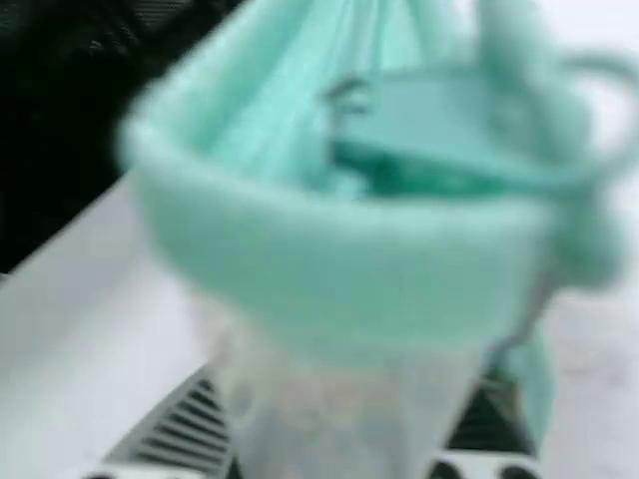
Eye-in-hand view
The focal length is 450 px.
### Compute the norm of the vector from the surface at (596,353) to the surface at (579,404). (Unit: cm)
It comes to 2.5 cm.

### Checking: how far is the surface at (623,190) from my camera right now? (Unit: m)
0.236 m, roughly.

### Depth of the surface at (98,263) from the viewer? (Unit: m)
That's 0.334 m.

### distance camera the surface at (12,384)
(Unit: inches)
12.0 in or so.

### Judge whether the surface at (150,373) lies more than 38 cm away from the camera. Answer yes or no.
No

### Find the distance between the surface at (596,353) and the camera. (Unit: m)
The depth is 0.207 m.

